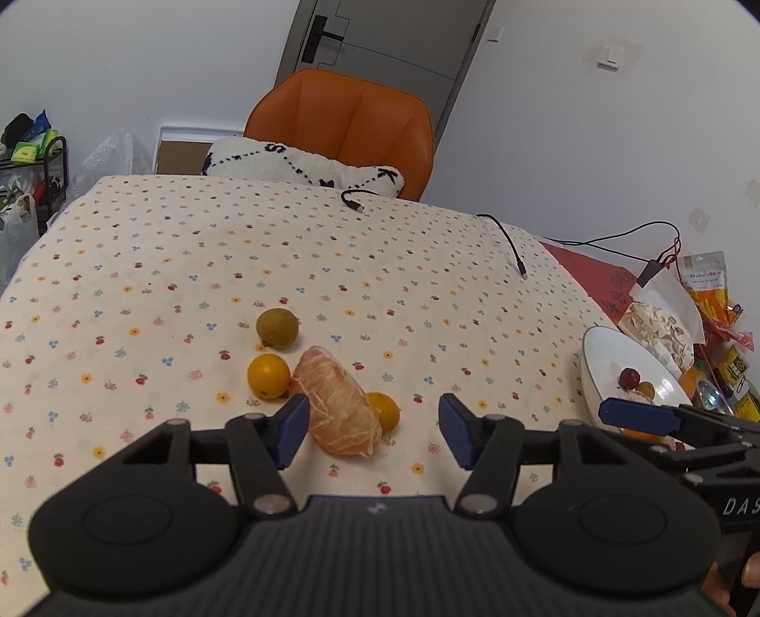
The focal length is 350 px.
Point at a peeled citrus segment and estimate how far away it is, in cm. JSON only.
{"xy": [337, 408], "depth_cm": 17.6}
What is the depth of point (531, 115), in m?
1.12
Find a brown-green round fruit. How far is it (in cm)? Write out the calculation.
Pixel: (278, 329)
Endpoints: (256, 328), (299, 328)
Size in pixels = 299 − 256 = 43 px
True size ≈ 2.8 cm
Depth = focal length × true size / size in pixels = 350 × 2.8 / 43 = 22.8 cm
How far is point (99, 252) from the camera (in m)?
0.23
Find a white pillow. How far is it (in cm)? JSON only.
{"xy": [295, 163], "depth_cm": 74.3}
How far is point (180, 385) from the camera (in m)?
0.18
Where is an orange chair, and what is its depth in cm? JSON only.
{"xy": [342, 118], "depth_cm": 80.8}
